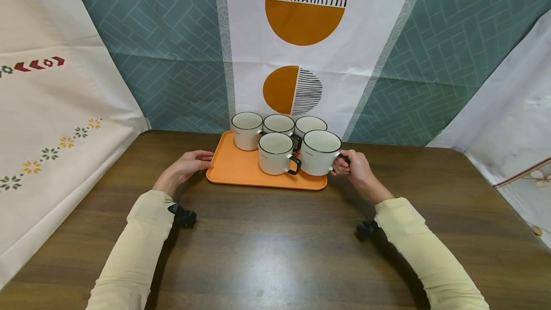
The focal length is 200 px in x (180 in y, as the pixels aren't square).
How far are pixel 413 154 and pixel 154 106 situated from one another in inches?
30.49

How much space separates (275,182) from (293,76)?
0.292 metres

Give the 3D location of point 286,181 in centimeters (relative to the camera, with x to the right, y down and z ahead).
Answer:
(2.0, 7.3, 51.2)

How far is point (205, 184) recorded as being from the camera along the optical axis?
0.500 metres

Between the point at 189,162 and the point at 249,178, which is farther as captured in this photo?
the point at 249,178

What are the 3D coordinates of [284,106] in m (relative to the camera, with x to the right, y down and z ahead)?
(0.018, -0.150, 0.557)

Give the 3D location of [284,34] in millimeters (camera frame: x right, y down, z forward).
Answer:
(14, -283, 429)

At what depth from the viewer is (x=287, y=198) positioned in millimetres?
482

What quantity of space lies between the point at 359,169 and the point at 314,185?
5.26 inches

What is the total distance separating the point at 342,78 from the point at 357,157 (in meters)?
0.226

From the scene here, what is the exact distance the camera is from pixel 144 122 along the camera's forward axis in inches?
23.27

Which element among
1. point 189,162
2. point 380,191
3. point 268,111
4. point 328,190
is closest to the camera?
point 380,191

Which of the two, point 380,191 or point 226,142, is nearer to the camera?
point 380,191

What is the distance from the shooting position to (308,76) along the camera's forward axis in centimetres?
48.7

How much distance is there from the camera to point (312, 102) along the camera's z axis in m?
0.549

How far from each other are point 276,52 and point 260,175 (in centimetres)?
32.4

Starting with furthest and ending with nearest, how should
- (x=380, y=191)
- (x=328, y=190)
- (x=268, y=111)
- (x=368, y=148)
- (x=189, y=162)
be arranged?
1. (x=368, y=148)
2. (x=268, y=111)
3. (x=328, y=190)
4. (x=189, y=162)
5. (x=380, y=191)

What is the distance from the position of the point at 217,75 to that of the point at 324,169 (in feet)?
1.194

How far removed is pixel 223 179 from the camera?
1.664ft

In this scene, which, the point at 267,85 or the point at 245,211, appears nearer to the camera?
the point at 245,211

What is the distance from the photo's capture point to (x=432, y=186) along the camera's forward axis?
52.6 centimetres

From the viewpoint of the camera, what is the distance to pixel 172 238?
0.402m

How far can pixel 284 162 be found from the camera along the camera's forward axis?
0.515 metres
